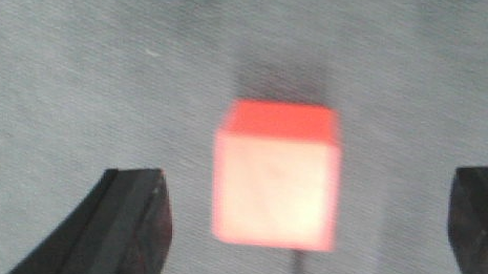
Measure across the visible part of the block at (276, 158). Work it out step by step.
Real size: about 4.7 cm
Endpoints: (269, 246), (282, 101)
Apparent size = sqrt((282 - 269)^2 + (246 - 101)^2) = 146 px
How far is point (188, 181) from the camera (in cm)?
18.7
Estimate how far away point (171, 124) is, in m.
0.182
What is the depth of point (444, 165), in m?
0.184
